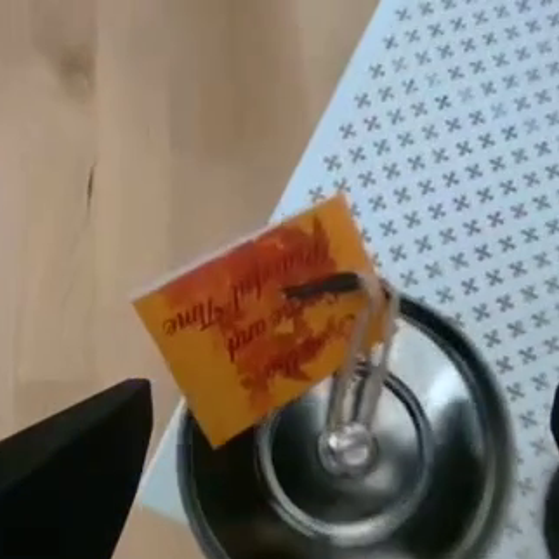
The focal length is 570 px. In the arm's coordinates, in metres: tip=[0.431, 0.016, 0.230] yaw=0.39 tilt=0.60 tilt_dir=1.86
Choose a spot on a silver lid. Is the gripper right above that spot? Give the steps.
Silver lid: pixel (335, 441)
Where the gripper would land: (318, 424)
Error right in the picture ≈ 0.006 m
Error up in the picture ≈ -0.007 m
Picture right, in the arm's axes = (cos(yaw), sin(yaw)) = (cos(0.39), sin(0.39)) = (0.925, 0.380)
Picture up, in the arm's axes = (-sin(yaw), cos(yaw)) = (-0.380, 0.925)
Move = error right × picture right + error up × picture up = 0.006 × (0.925, 0.380) + (-0.007) × (-0.380, 0.925) = (0.008, -0.004) m
Goal = tip + move = (0.431, 0.016) + (0.008, -0.004) = (0.439, 0.012) m
Length of the move = √(0.008² + (-0.004)²) = 0.009 m
Lined up (within 0.02 m)? 0.009 < 0.02, so yes
